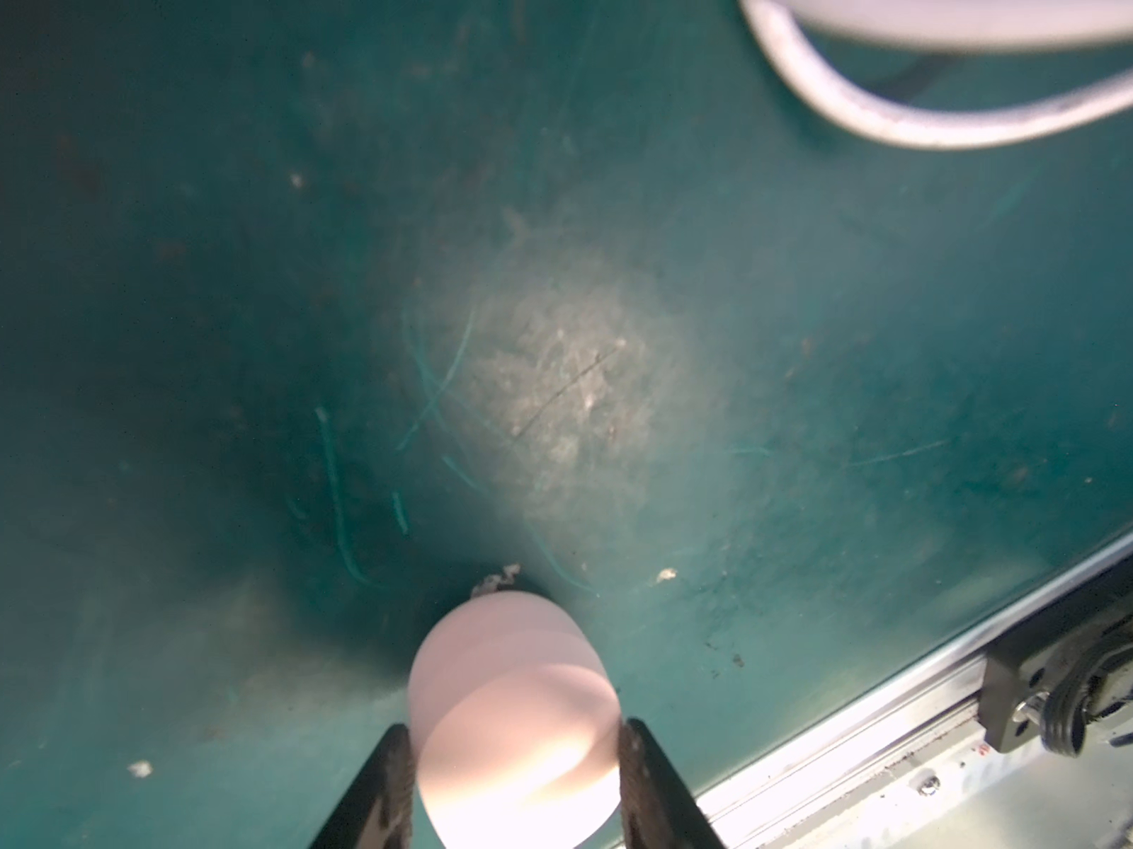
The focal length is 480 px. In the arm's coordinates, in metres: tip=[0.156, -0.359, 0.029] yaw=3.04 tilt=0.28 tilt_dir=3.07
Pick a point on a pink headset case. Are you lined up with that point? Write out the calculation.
Pink headset case: pixel (508, 683)
Where the gripper would land: (517, 731)
Error right in the image ≈ -0.003 m
Error up in the image ≈ 0.020 m
Image right, in the arm's axes = (cos(yaw), sin(yaw)) = (cos(3.04), sin(3.04)) = (-0.995, 0.101)
Image up, in the arm's axes = (-sin(yaw), cos(yaw)) = (-0.101, -0.995)
Move = error right × image right + error up × image up = -0.003 × (-0.995, 0.101) + 0.020 × (-0.101, -0.995) = (0.001, -0.020) m
New position = tip + move = (0.156, -0.359) + (0.001, -0.020) = (0.157, -0.379) m
Distance to move = √(0.001² + (-0.020)²) = 0.02002 m
Lined up (within 0.02 m)? 0.02002 ≥ 0.02, so no
